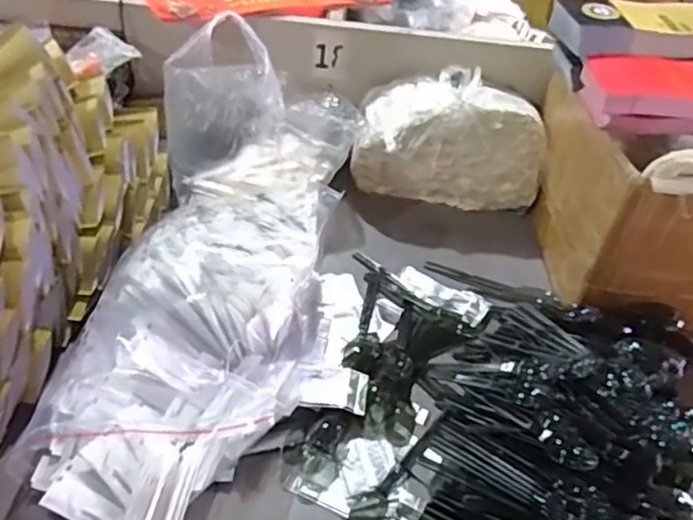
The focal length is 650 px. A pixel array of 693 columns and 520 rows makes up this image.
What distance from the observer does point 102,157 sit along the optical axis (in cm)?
74.6

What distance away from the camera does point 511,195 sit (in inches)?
36.14

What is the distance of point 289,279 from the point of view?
0.646 meters

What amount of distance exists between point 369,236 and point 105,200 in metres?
0.333

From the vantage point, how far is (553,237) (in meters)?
0.838

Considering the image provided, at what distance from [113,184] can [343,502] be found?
432 mm

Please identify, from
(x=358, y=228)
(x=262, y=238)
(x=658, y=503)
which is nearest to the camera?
(x=658, y=503)

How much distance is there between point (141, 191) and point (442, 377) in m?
0.415

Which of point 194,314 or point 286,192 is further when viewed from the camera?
point 286,192

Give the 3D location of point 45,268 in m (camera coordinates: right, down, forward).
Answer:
(-0.290, 0.008, 0.630)

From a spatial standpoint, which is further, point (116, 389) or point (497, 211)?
point (497, 211)

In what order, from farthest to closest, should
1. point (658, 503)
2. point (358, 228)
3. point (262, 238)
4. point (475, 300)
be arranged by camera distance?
point (358, 228) → point (475, 300) → point (262, 238) → point (658, 503)

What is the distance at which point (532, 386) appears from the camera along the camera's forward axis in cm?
61.9

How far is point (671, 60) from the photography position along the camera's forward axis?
708mm

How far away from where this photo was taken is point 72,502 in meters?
0.551

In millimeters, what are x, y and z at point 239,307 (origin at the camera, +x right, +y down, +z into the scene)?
(-105, 47, 639)

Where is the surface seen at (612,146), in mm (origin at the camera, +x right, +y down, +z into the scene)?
(282, -120, 692)

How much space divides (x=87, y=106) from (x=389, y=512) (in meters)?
0.562

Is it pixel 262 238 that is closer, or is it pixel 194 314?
pixel 194 314

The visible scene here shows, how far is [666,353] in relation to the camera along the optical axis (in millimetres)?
685

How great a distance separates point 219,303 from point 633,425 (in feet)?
1.308

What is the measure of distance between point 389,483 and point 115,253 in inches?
15.63

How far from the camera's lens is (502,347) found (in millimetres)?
699
